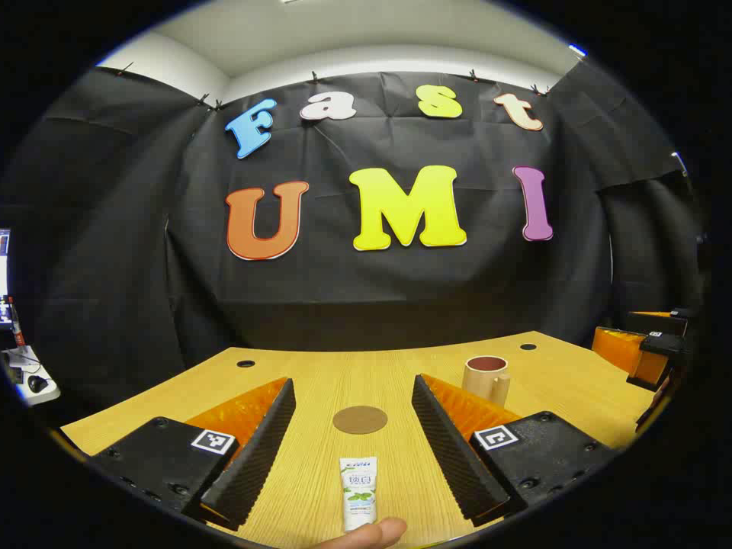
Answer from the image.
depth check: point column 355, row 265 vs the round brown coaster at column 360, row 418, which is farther It would be point column 355, row 265.
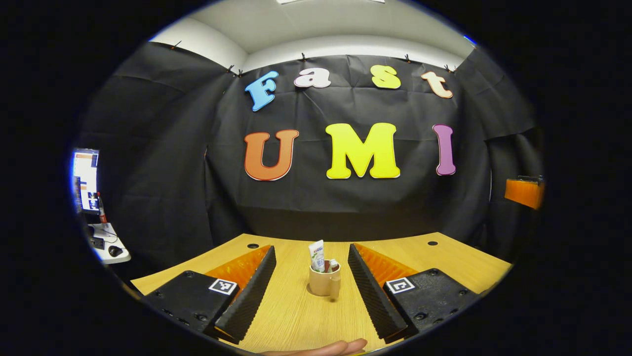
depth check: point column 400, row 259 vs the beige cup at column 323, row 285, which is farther It would be point column 400, row 259.
